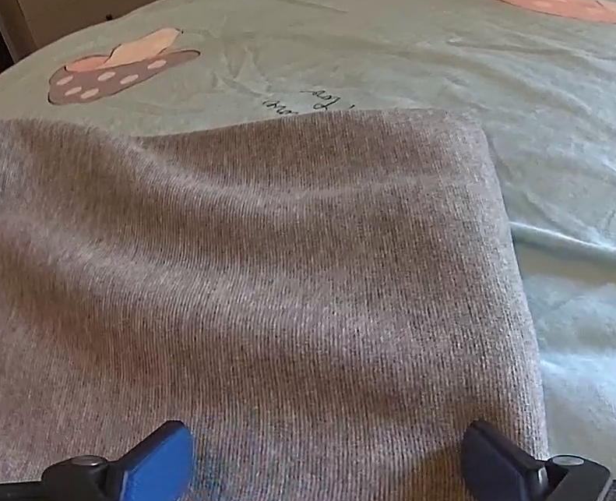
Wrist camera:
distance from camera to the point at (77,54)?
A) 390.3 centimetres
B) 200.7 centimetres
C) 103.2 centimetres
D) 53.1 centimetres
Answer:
D
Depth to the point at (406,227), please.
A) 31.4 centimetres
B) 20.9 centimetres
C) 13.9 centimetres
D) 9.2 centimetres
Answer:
B
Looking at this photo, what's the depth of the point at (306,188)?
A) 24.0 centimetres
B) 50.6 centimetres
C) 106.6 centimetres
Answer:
A
